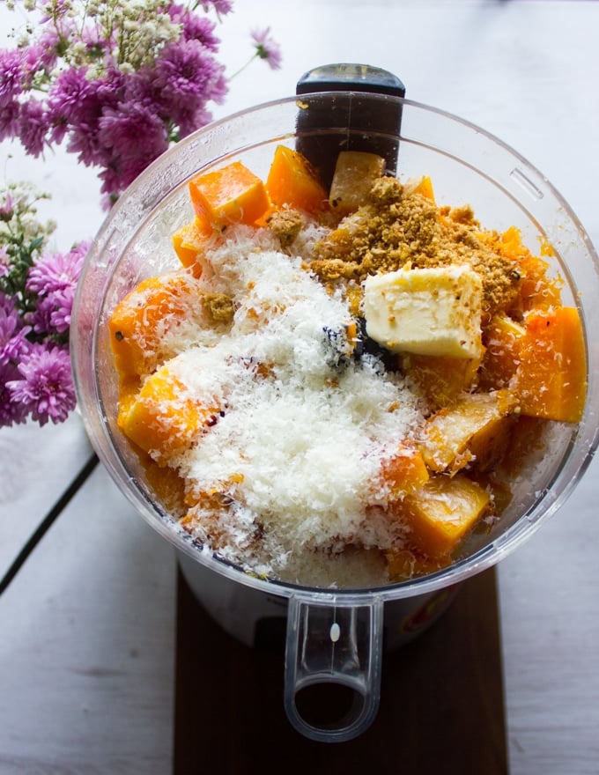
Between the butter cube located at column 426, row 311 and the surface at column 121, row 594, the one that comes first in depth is the butter cube located at column 426, row 311.
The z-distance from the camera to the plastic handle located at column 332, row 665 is 15.6 inches.
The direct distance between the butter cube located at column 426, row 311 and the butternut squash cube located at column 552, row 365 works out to 1.9 inches.
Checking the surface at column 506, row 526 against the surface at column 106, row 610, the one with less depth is the surface at column 506, row 526.
